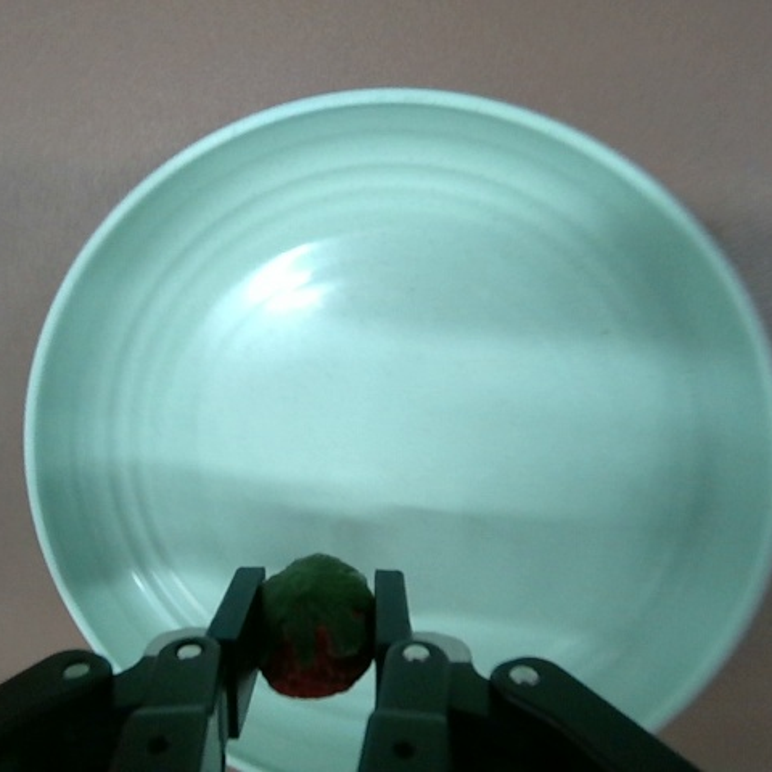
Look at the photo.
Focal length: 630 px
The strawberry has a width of 2.4 centimeters.
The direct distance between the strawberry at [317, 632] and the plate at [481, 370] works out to 8.4 centimeters.
